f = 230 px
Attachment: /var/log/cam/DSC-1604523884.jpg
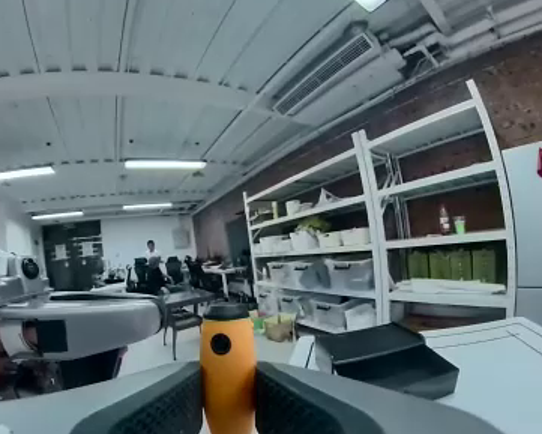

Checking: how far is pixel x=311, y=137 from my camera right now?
roughly 322 cm
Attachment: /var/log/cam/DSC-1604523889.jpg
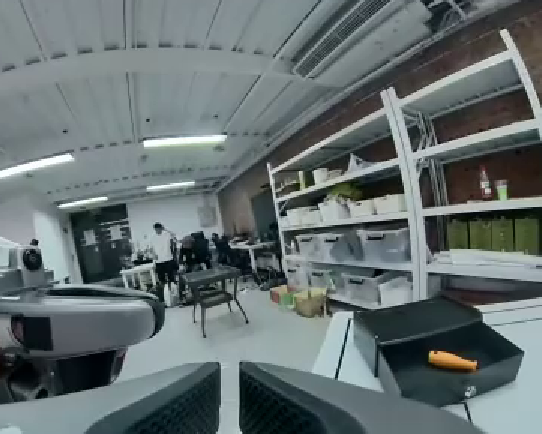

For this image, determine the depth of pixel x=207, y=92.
roughly 270 cm
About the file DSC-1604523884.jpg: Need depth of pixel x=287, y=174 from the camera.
roughly 373 cm
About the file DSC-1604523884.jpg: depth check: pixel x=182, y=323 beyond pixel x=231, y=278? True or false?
false
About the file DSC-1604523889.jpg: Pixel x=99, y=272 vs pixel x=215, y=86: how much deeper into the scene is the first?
roughly 156 cm
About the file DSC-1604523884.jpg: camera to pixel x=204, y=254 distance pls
roughly 529 cm
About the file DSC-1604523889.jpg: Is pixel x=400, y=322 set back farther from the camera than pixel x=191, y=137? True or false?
false
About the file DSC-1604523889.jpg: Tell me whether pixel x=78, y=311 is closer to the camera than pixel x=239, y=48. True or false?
true
